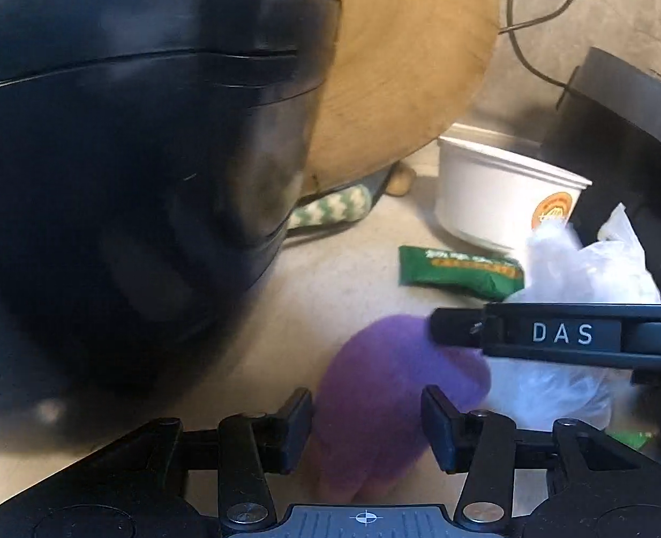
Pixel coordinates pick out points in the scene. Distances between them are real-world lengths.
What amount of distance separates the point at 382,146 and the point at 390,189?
99 millimetres

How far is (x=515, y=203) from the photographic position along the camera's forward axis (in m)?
0.263

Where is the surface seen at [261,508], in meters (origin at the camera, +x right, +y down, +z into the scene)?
(-0.013, 0.042, 0.061)

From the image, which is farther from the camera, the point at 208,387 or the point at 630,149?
the point at 630,149

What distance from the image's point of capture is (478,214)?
0.916 feet

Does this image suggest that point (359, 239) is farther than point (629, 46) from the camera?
No

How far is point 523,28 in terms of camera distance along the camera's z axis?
40.5 cm

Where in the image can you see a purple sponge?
(380, 418)

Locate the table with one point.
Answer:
[342, 289]

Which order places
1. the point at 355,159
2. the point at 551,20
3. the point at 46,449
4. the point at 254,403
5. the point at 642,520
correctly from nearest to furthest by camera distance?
the point at 642,520 < the point at 46,449 < the point at 254,403 < the point at 355,159 < the point at 551,20

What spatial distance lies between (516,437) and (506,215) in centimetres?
22.0

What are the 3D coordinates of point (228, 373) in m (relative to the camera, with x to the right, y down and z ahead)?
(-0.051, 0.050, 0.188)

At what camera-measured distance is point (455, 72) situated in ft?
0.885

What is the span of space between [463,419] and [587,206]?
0.338m

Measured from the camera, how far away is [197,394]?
17.4cm

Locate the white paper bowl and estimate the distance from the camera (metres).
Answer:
(503, 203), 0.267 metres

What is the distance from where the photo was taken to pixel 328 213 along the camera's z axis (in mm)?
284

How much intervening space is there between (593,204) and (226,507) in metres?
0.401

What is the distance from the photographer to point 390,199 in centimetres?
37.6

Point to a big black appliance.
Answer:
(112, 160)

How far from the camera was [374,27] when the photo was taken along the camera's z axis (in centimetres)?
24.5
